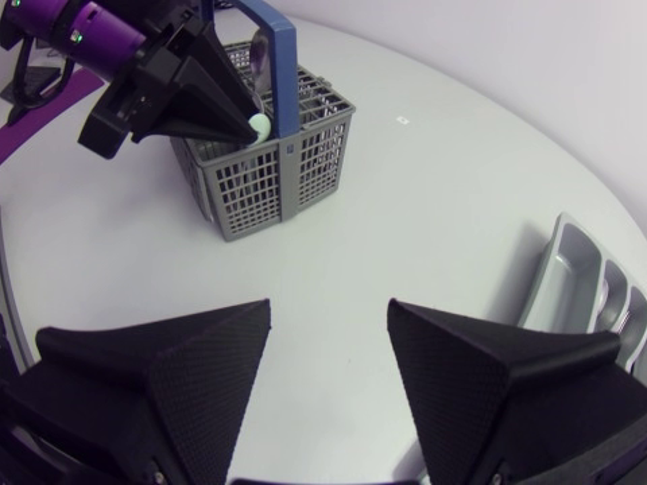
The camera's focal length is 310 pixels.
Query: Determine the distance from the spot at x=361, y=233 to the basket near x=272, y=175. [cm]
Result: I'd say 12.0 cm.
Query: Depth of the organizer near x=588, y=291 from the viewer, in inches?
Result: Maybe 10.3 in.
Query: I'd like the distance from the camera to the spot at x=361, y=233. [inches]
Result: That's 13.1 in.
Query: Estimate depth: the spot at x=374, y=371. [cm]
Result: 25.6 cm, roughly.
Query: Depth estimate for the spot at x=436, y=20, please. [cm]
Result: I'd say 51.6 cm.
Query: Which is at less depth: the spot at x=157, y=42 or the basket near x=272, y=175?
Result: The spot at x=157, y=42, by the look of it.
